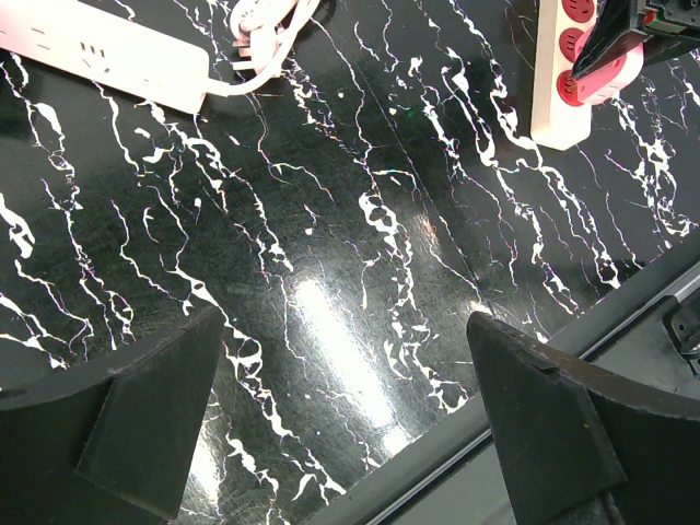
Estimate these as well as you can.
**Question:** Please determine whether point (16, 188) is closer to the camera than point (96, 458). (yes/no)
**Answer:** No.

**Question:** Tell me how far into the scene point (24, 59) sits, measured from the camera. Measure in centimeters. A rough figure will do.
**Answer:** 31 cm.

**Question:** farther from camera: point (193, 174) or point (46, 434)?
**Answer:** Point (193, 174).

